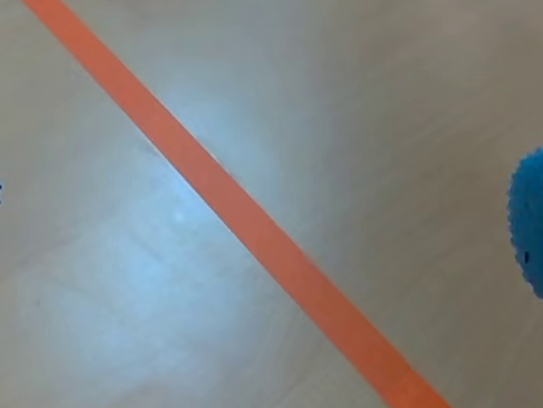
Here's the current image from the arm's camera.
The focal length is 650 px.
Query: I'd like the distance from the camera to the spot at pixel (83, 191). I need it in cm.
Result: 30.1 cm
Query: Camera-to-spot at pixel (22, 61) range in cm?
Result: 33.7 cm
Query: What's the depth of the spot at pixel (116, 403) in this frame in cm?
Result: 25.4 cm
Query: I'd like the distance from the camera to the spot at pixel (260, 37). I need it in cm.
Result: 36.7 cm
Query: Which is the closer of the two, the spot at pixel (50, 395) or the spot at pixel (440, 275)?
Result: The spot at pixel (50, 395)
Query: What is the distance between the camera and the spot at pixel (375, 227) in cm?
Result: 31.2 cm
Query: In the actual world, the spot at pixel (83, 191) is how far from the spot at pixel (375, 227) in cm?
Result: 13.9 cm
Query: The spot at pixel (50, 395) and the spot at pixel (260, 37): distance in cm?
Result: 22.1 cm
